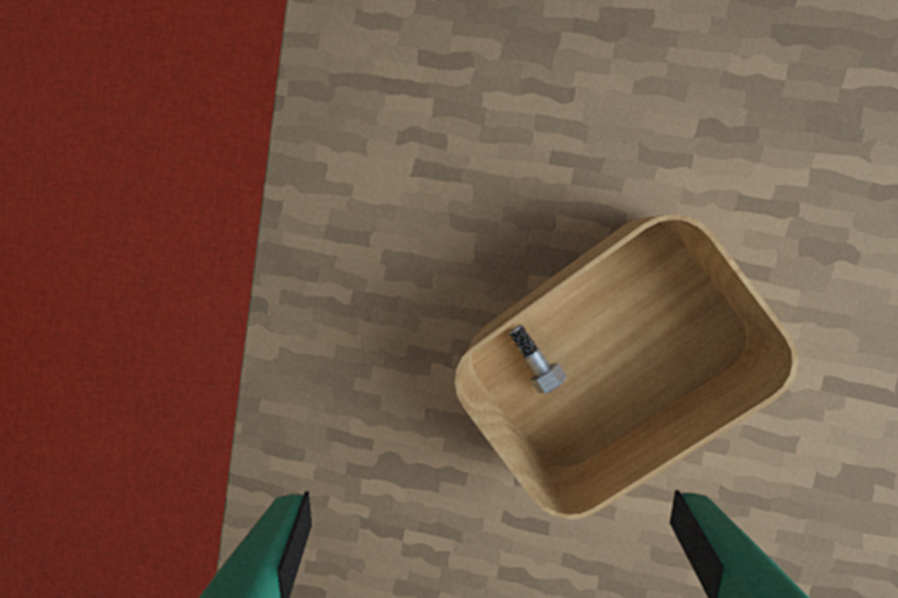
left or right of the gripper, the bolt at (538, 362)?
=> right
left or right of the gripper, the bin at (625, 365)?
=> right
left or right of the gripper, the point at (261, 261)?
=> left
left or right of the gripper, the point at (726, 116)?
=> right
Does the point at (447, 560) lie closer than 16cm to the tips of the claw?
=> no
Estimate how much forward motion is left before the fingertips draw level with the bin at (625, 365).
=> approximately 16.9cm
